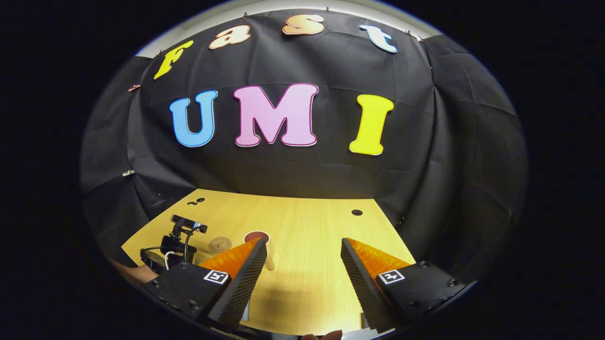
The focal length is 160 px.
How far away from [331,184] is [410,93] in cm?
67.4

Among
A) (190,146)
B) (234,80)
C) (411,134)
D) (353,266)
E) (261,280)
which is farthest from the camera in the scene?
(190,146)

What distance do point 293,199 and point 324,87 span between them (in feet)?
2.095

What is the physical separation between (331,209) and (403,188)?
1.429ft

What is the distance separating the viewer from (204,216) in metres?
0.598

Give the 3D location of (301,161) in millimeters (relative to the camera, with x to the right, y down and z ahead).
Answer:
(-5, -67, 689)

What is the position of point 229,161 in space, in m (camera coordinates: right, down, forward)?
(-0.369, -0.072, 0.705)

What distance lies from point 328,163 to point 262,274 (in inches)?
22.44

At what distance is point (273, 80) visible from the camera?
51.7 cm

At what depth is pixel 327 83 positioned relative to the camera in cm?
52.1

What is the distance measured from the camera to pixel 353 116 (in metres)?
0.581

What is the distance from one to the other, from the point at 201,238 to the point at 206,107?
65.8 cm

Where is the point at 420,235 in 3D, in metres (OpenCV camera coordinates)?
(0.670, 0.393, 0.599)

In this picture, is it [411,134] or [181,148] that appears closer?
[411,134]

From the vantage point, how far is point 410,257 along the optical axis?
33.4cm

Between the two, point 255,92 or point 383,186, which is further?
point 383,186

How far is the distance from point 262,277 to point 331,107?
28.62 inches

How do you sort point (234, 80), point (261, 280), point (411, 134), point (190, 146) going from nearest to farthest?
point (261, 280) → point (234, 80) → point (411, 134) → point (190, 146)

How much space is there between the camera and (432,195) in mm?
570

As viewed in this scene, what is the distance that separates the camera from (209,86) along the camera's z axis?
1.663 feet

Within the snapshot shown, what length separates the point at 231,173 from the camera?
742mm

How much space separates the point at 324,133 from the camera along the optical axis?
62.5 centimetres
